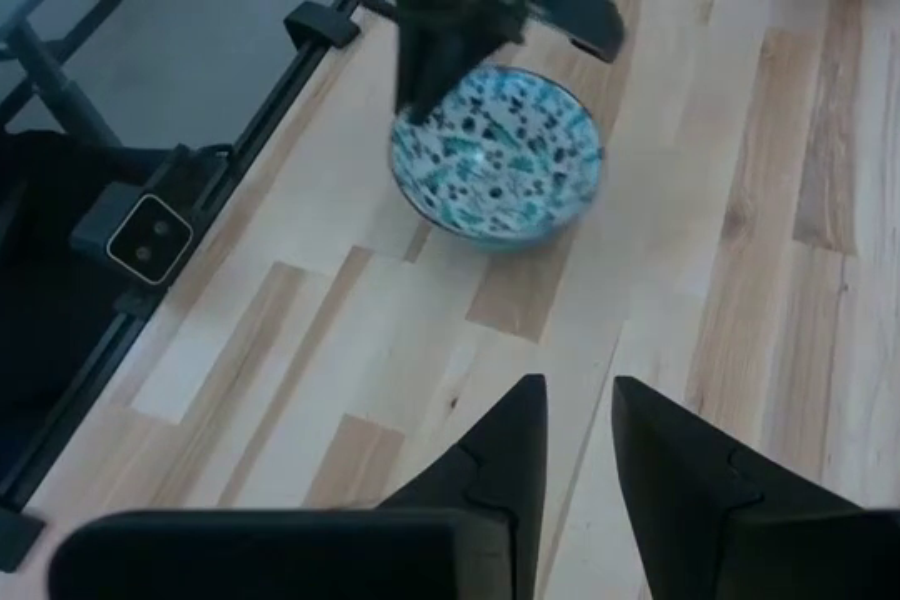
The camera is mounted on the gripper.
From the end effector's own viewpoint, up or down to point at the held bowl seen at [495, 152]? -> up
From the fingertips, how far forward (along the gripper axis) is the held bowl seen at [495, 152]? -> 26.3 cm
Align with the held bowl seen at [495, 152]: left or right? -> left
